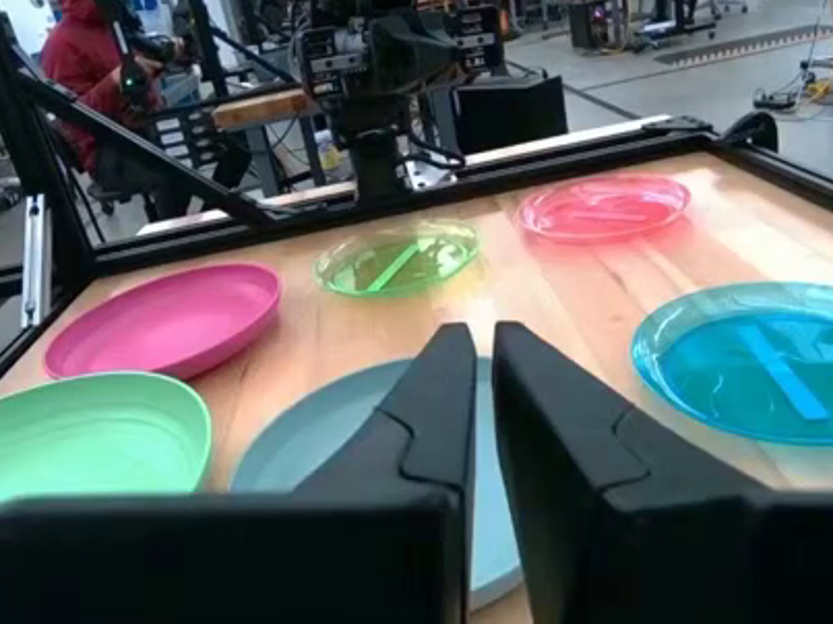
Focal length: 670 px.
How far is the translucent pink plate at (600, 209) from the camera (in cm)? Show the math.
Real size ≈ 15.7 cm
Edge pixels: (519, 218), (690, 199)
Size in the image = √((690 − 519)² + (218 − 199)²) = 172 px
Distance from the camera = focal length × real size / size in the image = 670 × 15.7 / 172 = 61.2 cm
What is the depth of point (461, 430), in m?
0.070
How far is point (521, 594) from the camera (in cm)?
26.8
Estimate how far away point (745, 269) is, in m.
0.483
